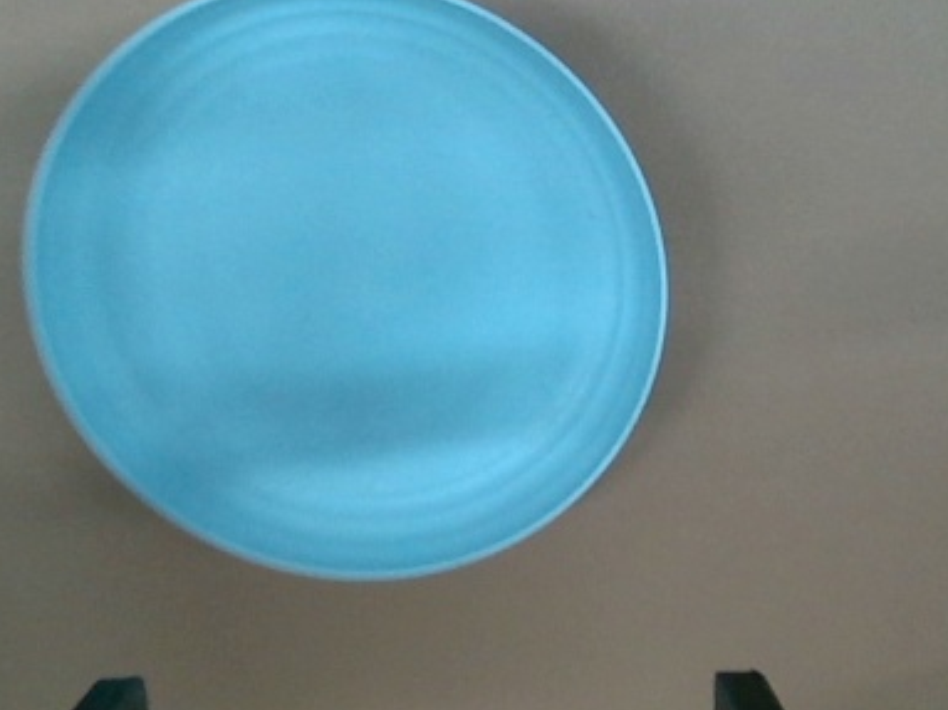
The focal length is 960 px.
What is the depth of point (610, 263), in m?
0.31
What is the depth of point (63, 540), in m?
0.36
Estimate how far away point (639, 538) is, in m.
0.35
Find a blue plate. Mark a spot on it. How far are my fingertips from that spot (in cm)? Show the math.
Where the fingertips would meet: pixel (435, 686), depth ≈ 16.4 cm
Blue plate: pixel (347, 285), depth ≈ 31.8 cm
Forward = object depth − fingertip depth = 31.8 − 16.4 = 15.4 cm
Right of the fingertips ≈ -3.9 cm
Down from the fingertips ≈ -7.7 cm
Total distance = √(forward² + right² + down²) = √(15.4² + (-3.9)² + (-7.7)²) = 17.7 cm
